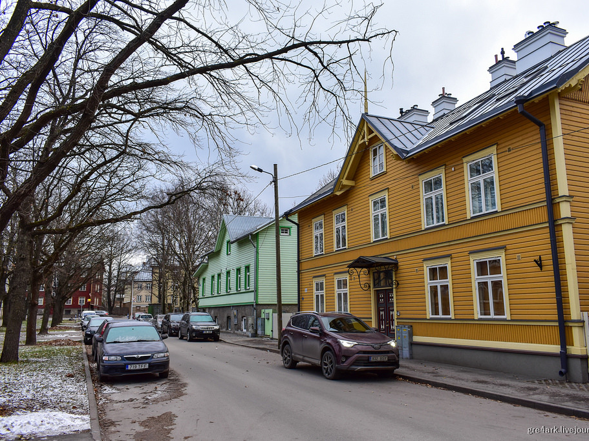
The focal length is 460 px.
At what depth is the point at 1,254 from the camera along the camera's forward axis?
1957 centimetres

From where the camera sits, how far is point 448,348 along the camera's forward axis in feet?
46.6

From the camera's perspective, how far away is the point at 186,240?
44.9 metres

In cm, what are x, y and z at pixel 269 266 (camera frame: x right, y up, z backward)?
(-174, -322, -3162)

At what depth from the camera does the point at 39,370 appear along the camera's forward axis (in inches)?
504

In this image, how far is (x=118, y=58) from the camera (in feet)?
22.5

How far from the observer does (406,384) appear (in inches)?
450

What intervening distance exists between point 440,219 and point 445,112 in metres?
7.54

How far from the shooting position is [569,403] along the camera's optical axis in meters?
8.40

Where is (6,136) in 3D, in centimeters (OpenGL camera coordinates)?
(-434, 127, -689)

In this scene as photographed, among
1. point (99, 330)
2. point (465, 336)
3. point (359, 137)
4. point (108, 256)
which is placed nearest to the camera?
point (465, 336)

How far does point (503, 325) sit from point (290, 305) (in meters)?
19.9

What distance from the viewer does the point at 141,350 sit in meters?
12.3

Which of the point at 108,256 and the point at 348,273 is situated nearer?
the point at 348,273

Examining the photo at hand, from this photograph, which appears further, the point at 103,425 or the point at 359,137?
the point at 359,137

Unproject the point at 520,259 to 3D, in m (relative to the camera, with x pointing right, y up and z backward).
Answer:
(5.98, -1.03, -12.12)

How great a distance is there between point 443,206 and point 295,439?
1037cm

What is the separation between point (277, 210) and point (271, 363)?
24.4 ft

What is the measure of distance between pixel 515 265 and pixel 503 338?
6.64 ft

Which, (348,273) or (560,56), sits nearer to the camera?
(560,56)

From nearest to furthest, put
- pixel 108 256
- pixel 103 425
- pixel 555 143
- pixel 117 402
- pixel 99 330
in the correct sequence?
pixel 103 425 → pixel 117 402 → pixel 555 143 → pixel 99 330 → pixel 108 256

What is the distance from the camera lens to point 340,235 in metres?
21.2

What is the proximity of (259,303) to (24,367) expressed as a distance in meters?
18.4
